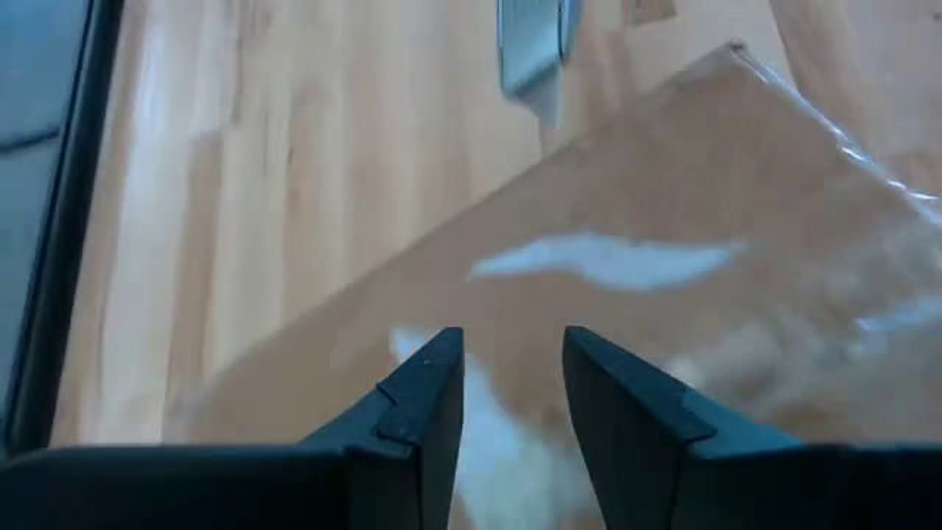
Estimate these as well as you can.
> Give the two-axis move, ignoring depth, that centers the gripper on the silver utility knife. (in metres)
Adjust 0.027 m right and 0.085 m up.
> Looking at the image, is the brown cardboard box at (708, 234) situated on the gripper's left or right?
Right, as far as I can tell.
> how far forward along the gripper's axis is the silver utility knife relative to the finger tips
(in metres)
That'd be 0.231 m.
